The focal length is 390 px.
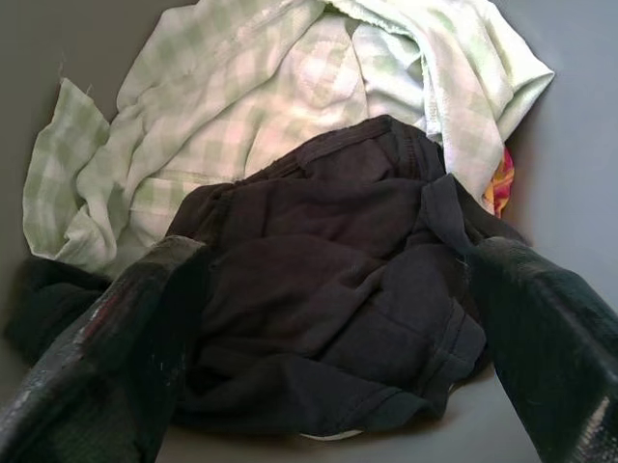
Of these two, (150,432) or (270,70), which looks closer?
(150,432)

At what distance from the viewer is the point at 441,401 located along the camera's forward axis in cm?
17.1

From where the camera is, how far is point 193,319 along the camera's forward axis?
0.085 metres

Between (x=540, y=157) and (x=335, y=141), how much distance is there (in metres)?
0.111

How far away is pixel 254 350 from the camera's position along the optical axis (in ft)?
0.603

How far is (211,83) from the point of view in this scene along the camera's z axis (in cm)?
22.1

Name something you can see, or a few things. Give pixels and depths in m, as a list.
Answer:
- black garment [338, 289]: 0.188 m

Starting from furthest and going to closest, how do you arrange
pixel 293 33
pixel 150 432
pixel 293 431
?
1. pixel 293 33
2. pixel 293 431
3. pixel 150 432

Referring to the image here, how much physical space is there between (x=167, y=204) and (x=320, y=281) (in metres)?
0.093

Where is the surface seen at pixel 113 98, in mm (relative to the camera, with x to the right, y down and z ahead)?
(-112, -74, 222)

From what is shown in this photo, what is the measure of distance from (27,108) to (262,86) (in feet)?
0.379

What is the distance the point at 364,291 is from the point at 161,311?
0.129m

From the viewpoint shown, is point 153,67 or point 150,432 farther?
point 153,67

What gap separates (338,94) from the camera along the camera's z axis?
0.208 m

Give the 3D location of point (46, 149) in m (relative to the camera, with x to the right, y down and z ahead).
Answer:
(-0.135, -0.040, 0.199)

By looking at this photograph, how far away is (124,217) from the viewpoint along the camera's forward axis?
21.5cm

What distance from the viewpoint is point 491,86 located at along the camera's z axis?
0.618 ft

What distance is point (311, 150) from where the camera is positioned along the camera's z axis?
0.674ft
